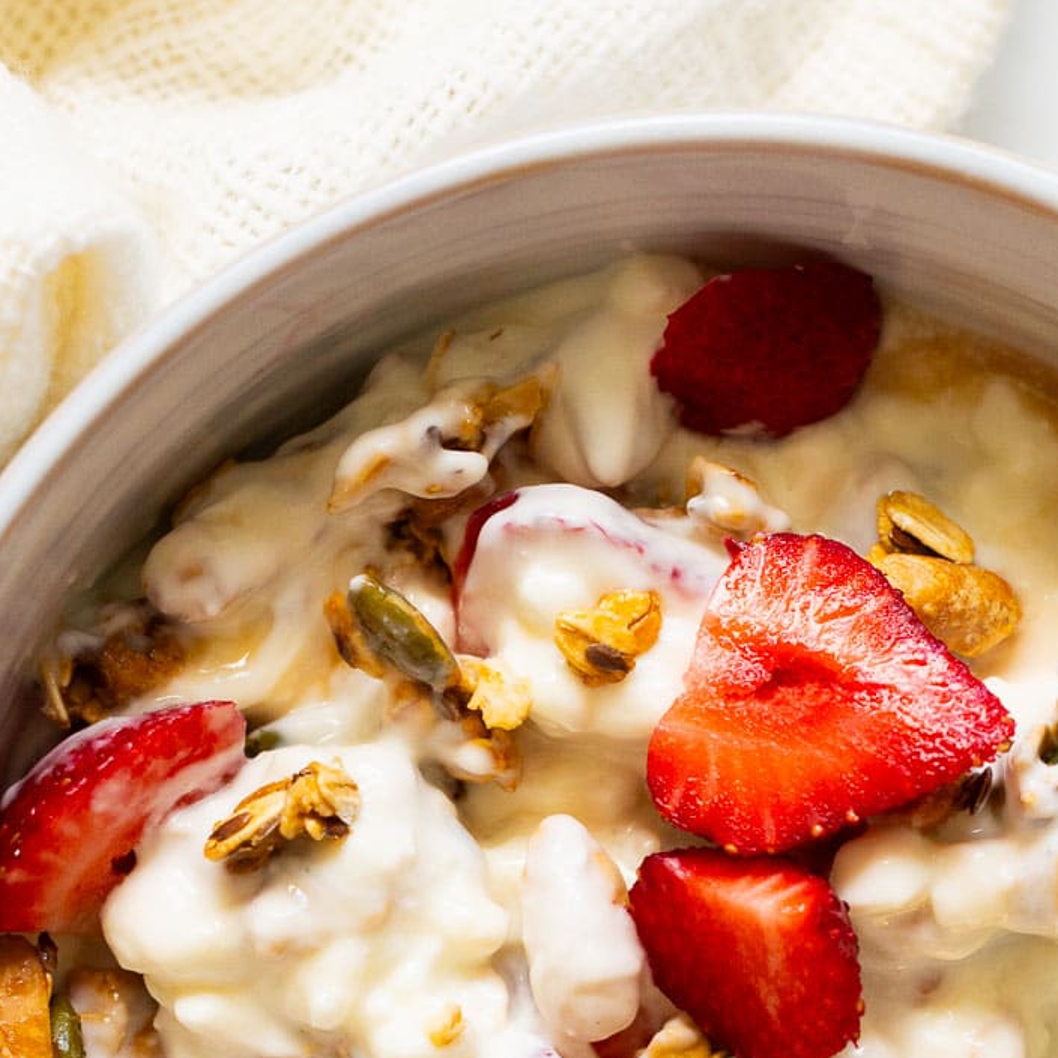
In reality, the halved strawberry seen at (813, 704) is 0.03 m wide.
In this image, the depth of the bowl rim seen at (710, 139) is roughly 0.28 m.
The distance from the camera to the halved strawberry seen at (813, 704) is 0.29 m.
